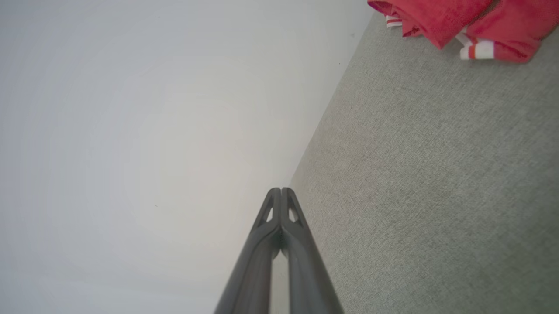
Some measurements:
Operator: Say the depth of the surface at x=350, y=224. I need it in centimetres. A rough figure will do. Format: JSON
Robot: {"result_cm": 22}
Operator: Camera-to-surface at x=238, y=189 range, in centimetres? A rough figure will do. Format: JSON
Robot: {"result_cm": 68}
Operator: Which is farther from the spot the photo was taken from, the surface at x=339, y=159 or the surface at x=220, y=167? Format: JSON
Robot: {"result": "surface at x=220, y=167"}
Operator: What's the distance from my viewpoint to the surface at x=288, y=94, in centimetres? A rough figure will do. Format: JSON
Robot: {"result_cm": 56}
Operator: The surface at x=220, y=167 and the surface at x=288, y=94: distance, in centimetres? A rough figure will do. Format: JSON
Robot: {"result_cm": 29}
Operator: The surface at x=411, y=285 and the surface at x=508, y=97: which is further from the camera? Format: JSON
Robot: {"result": "surface at x=411, y=285"}
